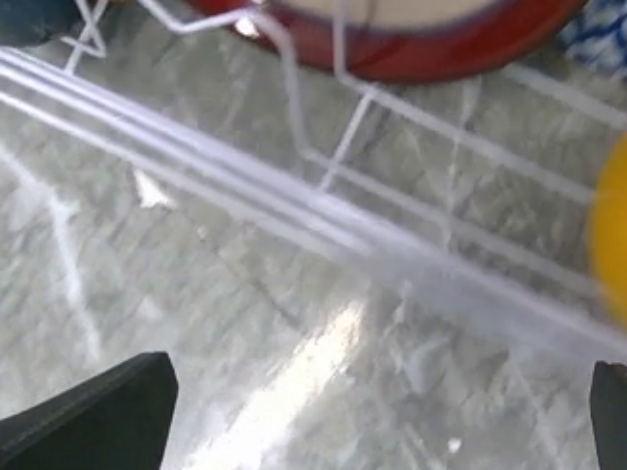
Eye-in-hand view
Which horizontal side of the dish rack at column 474, row 235 does the robot's hand occupy in the photo?
(1) right
(2) left
2
Picture the gripper moving 20 centimeters forward the way it points: would its fingertips end up past the dish rack at column 474, row 235?
(1) No
(2) Yes
2
